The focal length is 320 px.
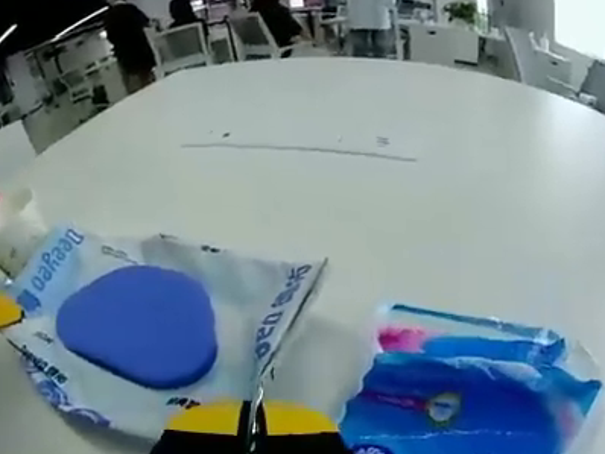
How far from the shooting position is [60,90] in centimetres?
355.6

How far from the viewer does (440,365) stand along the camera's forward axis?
0.385 ft

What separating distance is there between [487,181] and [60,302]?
38.5cm

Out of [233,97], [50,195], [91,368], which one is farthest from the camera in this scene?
[233,97]

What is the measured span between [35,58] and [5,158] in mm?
3877

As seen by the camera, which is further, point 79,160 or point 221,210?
point 79,160

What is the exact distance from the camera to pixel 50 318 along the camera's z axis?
160 mm

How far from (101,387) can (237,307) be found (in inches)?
3.48

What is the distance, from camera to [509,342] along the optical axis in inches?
5.89

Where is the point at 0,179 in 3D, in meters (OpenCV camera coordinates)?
(-1.759, -0.351, 1.273)

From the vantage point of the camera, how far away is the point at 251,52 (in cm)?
237.2

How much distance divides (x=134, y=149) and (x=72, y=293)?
31.0cm

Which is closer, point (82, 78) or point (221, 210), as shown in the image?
point (221, 210)

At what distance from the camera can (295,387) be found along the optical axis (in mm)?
149

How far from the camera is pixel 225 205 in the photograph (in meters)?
0.278

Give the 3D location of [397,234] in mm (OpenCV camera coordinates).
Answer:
(71, 5, 233)

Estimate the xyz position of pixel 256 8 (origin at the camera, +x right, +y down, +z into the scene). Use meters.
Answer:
(-0.295, -1.845, 2.225)

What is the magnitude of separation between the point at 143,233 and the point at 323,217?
0.156 m

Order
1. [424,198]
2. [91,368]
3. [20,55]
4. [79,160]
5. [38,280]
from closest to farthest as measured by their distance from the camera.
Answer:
[91,368] < [38,280] < [424,198] < [79,160] < [20,55]

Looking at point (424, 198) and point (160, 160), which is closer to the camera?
point (424, 198)

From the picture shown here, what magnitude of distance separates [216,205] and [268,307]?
0.153 metres

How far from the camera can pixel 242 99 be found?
541mm

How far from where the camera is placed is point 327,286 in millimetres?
200
